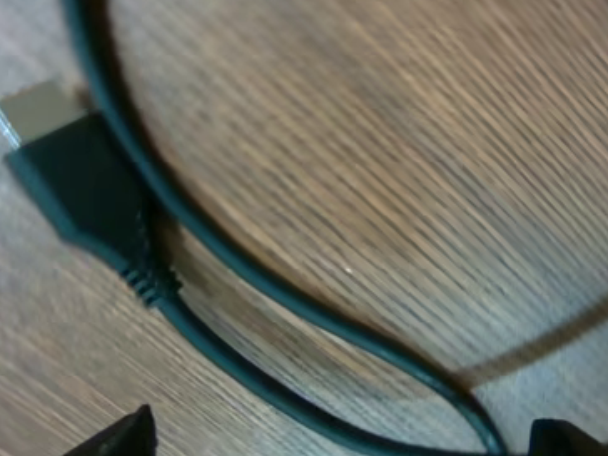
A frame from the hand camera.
If I'm looking through this camera, how far away is pixel (552,348)?
About 13 centimeters
Now find how far pixel (600,121) is from pixel (60,371).
About 15 centimeters
what is distance of pixel (248,157) to the camera
About 12 centimeters
Pixel (548,194) vs pixel (60,371): is the first one nearer the camera? (yes/no)
Yes
What is the depth value of pixel (430,385)?
About 14 centimeters
What's the depth of pixel (600,121) in this frame?
About 12 centimeters
Guess how far pixel (336,187) is from the lens.
About 13 centimeters
